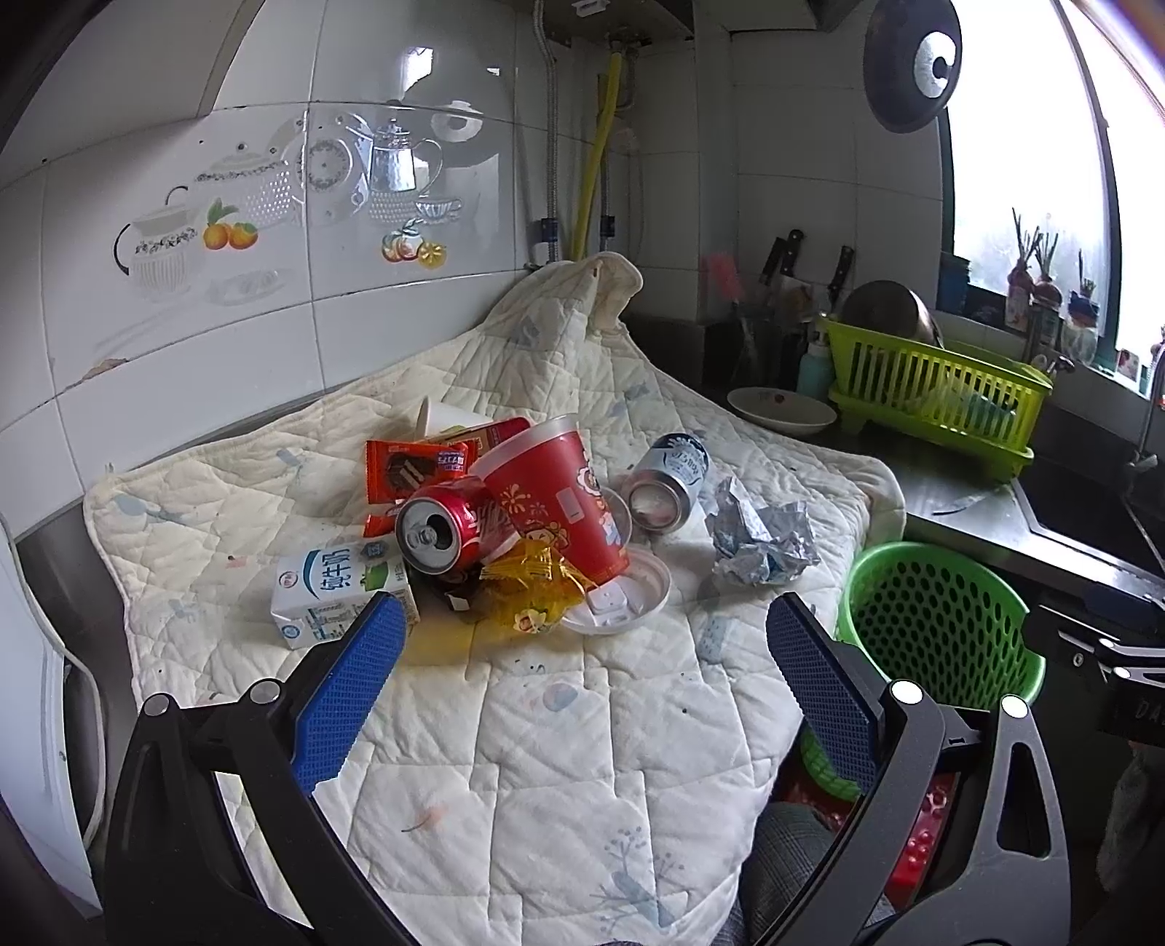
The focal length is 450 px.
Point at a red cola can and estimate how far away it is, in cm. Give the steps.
Location: (455, 523)
Opposite edges: (440, 483), (467, 568)
Size in pixels = √((467 - 440)² + (568 - 483)²) = 89 px
Real size ≈ 6.2 cm
Depth = focal length · real size / size in pixels = 450 · 6.2 / 89 = 31.3 cm
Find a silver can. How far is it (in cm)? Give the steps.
Location: (661, 490)
Opposite edges: (641, 460), (695, 503)
Size in pixels = √((695 - 641)² + (503 - 460)²) = 69 px
Real size ≈ 6.1 cm
Depth = focal length · real size / size in pixels = 450 · 6.1 / 69 = 39.8 cm
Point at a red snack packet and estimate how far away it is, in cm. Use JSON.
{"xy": [398, 471], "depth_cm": 40.4}
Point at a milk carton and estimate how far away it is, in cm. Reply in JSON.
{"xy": [321, 592], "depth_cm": 26.3}
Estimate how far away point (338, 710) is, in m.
0.07
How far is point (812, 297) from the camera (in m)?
0.86
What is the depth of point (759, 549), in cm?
30.2
